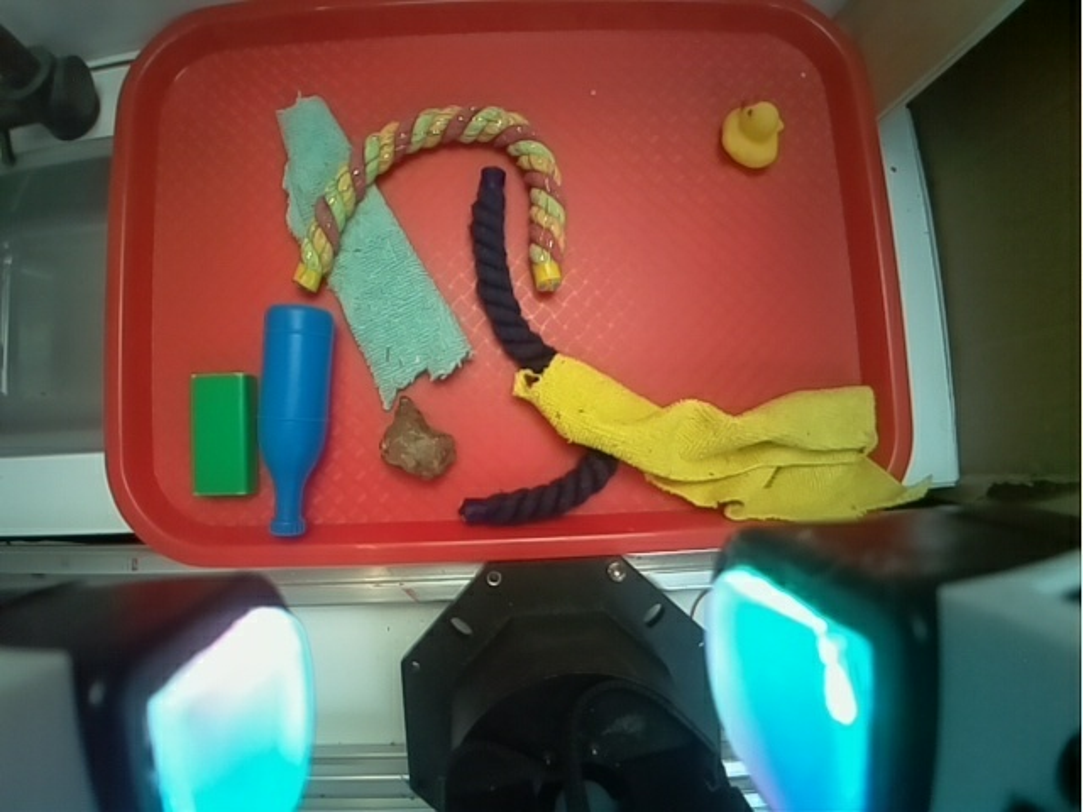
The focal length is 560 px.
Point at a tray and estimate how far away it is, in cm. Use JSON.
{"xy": [728, 286], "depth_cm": 29.9}
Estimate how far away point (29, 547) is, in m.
0.297
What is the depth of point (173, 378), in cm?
29.2
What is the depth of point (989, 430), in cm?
28.4
